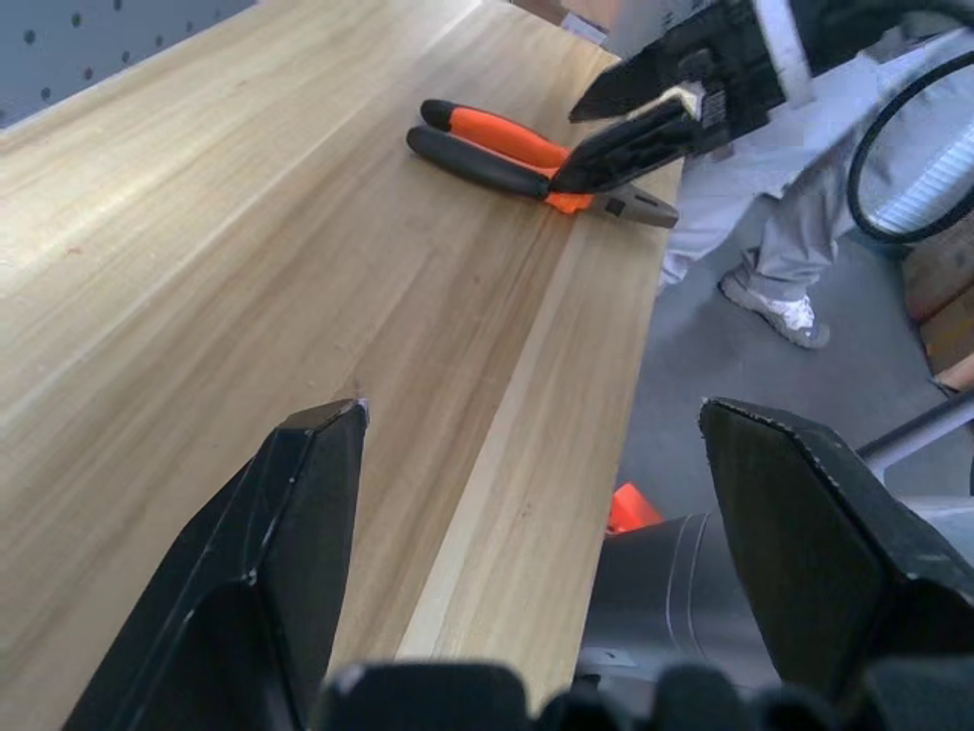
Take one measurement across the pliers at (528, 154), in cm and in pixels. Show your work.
Real size ≈ 13.0 cm
Edge pixels: (410, 148), (664, 163)
Size in the image = √((664 − 410)² + (163 − 148)²) = 254 px
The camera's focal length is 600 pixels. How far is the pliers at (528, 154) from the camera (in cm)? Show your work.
Depth = focal length × real size / size in the image = 600 × 13.0 / 254 = 30.7 cm
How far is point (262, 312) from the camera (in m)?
0.230
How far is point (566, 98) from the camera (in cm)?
41.4
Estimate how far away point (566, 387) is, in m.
0.259
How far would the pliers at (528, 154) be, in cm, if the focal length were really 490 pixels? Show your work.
Depth = focal length × real size / size in the image = 490 × 13.0 / 254 = 25.1 cm
